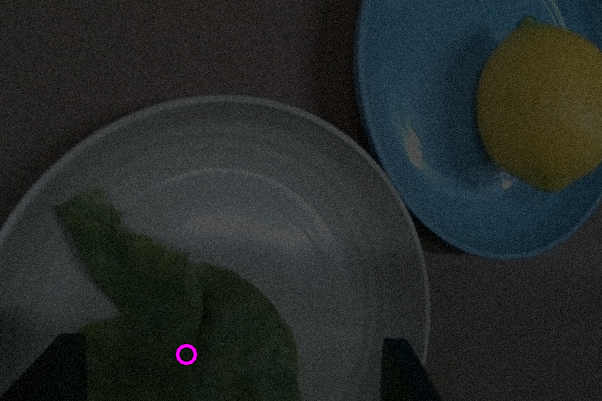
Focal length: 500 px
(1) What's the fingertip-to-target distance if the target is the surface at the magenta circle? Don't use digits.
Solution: Four centimetres
